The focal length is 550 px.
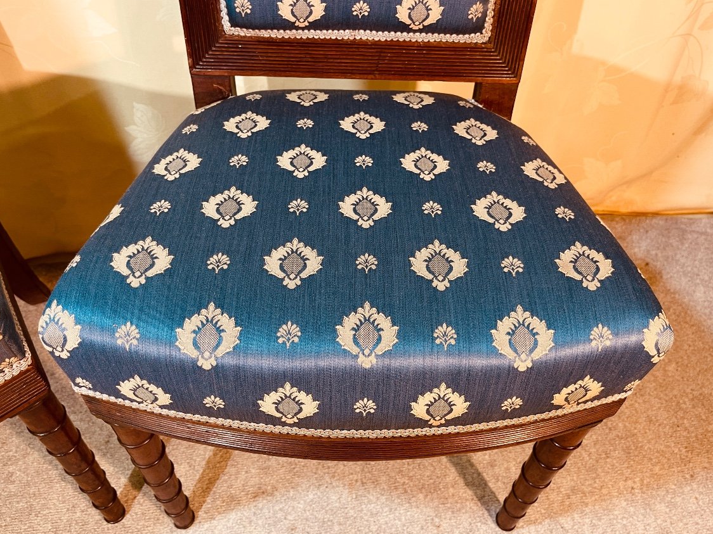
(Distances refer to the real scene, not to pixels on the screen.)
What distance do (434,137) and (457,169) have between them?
55 millimetres

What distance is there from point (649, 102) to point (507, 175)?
0.59m

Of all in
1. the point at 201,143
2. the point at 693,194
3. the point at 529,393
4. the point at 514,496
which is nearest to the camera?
the point at 529,393

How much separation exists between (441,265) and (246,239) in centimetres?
16

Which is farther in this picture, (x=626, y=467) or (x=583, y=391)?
(x=626, y=467)

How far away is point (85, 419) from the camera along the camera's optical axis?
0.81 m

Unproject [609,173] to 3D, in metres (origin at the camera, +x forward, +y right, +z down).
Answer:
(1.05, 0.48, -0.18)

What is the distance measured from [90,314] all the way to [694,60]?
37.5 inches

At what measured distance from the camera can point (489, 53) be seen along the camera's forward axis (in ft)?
1.92

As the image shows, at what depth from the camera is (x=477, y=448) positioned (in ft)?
1.62

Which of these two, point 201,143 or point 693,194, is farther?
point 693,194

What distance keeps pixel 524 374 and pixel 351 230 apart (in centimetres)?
18

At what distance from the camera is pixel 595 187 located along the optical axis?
42.1 inches

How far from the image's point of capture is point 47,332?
0.42 meters

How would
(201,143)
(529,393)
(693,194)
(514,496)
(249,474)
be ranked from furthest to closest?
(693,194) > (249,474) > (514,496) > (201,143) > (529,393)

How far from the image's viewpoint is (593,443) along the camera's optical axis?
0.79 meters

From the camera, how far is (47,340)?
1.40 feet

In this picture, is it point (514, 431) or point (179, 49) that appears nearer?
point (514, 431)

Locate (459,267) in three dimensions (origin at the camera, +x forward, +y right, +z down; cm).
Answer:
(43, 8, 0)

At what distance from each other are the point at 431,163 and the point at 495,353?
0.20 meters

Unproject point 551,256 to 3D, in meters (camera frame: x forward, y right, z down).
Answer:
(0.45, 0.16, -0.01)

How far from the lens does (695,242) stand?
107 centimetres

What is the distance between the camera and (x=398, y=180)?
50 centimetres
